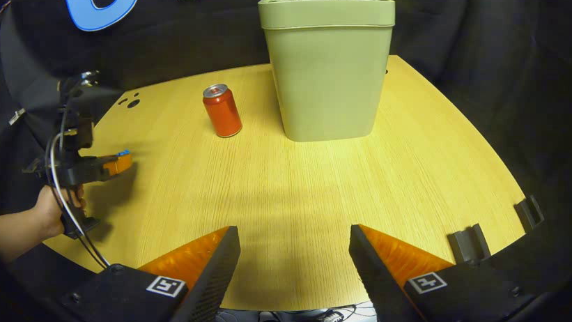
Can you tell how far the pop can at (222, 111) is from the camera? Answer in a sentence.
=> The depth is 16.8 inches.
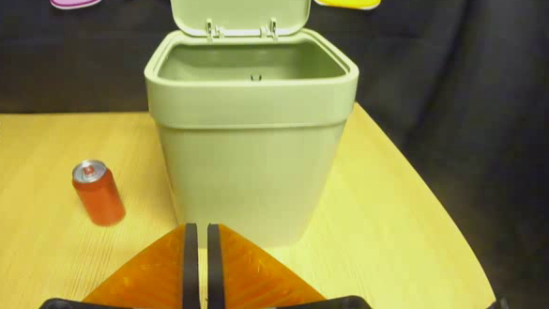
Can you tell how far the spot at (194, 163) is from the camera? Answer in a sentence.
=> The depth is 11.4 inches.
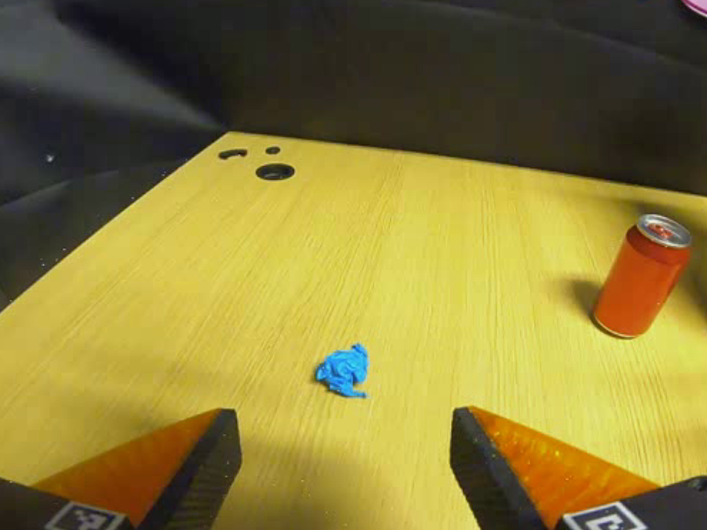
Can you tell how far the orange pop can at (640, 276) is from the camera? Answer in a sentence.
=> The depth is 13.0 inches.
